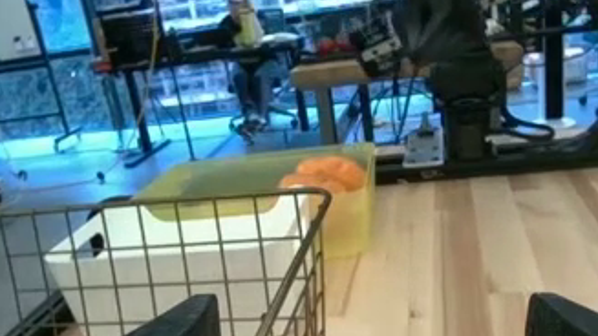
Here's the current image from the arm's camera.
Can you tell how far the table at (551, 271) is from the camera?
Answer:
Looks like 0.474 m.
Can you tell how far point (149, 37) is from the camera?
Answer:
Looks like 3.724 m.
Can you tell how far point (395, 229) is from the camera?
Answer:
Looks like 0.612 m.
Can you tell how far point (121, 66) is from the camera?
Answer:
Looks like 3.759 m.
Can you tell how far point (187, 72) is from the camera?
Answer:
Looks like 4.086 m.
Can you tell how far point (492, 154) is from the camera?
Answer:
Looks like 0.730 m.
